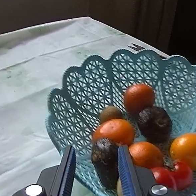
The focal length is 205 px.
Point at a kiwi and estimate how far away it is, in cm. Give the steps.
Pixel: (111, 113)
Edges: (99, 116), (120, 111)
Size in the image = sqrt((120 - 99)**2 + (116 - 111)**2) = 22 px
Actual size ~ 2.4 cm
Depth = focal length * actual size / size in the image = 205 * 2.4 / 22 = 22.4 cm
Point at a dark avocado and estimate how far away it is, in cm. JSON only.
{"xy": [104, 165], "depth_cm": 13.6}
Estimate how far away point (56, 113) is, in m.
0.180
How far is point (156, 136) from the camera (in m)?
0.201
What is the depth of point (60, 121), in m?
0.180
